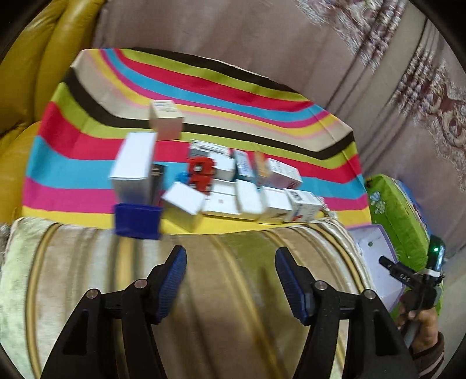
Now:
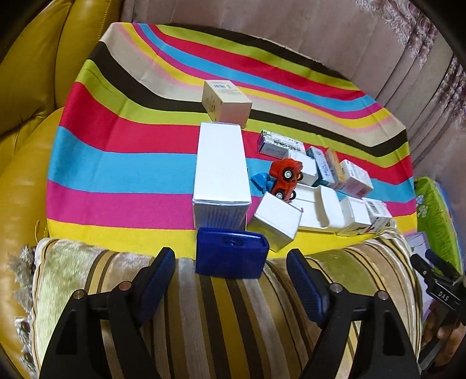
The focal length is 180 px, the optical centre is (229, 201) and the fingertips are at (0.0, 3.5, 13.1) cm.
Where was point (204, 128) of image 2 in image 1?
[129, 136]
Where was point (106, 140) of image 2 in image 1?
[71, 149]
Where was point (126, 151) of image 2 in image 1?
[84, 158]
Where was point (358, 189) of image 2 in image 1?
[285, 184]
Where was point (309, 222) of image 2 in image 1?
[225, 209]
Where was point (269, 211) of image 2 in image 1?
[176, 195]
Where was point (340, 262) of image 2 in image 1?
[243, 237]
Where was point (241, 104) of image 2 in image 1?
[175, 119]
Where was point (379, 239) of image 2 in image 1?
[305, 224]
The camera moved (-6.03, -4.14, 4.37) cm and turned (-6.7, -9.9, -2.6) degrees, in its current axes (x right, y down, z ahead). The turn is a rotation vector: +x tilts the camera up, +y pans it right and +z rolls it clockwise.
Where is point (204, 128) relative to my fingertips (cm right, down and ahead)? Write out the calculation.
Same point in image 1: (129, 136)
Lens distortion: too large to triangulate
Depth by eye ≈ 13.9 cm
Right of the camera ≈ -2.1 cm
Down from the camera ≈ -6.0 cm
From the fingertips = (right, down, depth) - fingertips = (-2.1, -6.0, 13.9) - (0.0, 3.5, 13.1) = (-2.1, -9.5, 0.8) cm
If I closed now, would that point be between the fingertips? no
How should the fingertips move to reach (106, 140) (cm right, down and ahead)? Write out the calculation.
Same point in image 1: (71, 149)
Lens distortion: too large to triangulate
Depth by eye ≈ 19.3 cm
Right of the camera ≈ -16.9 cm
Down from the camera ≈ -8.4 cm
From the fingertips = (right, down, depth) - fingertips = (-16.9, -8.4, 19.3) - (0.0, 3.5, 13.1) = (-16.9, -11.9, 6.2) cm
If I closed now, would that point be between the fingertips? no
